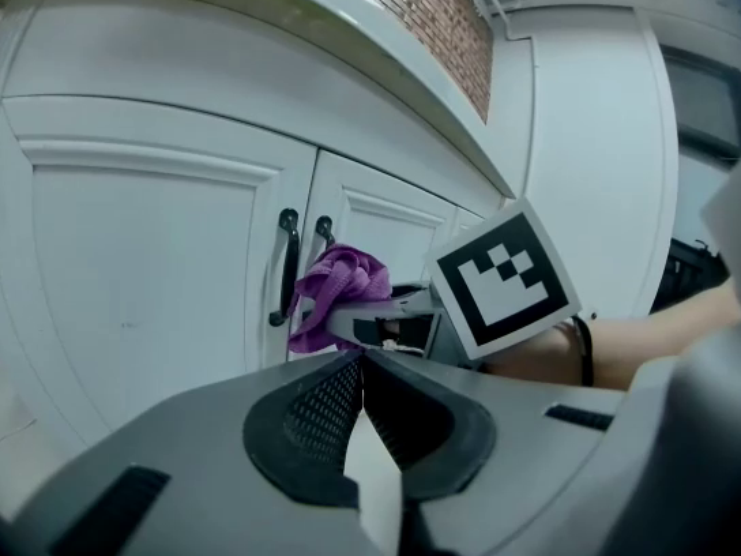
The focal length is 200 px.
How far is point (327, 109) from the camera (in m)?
0.166
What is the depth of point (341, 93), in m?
0.168
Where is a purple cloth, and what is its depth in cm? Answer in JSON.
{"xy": [346, 273], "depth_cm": 16.9}
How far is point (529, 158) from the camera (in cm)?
111.1
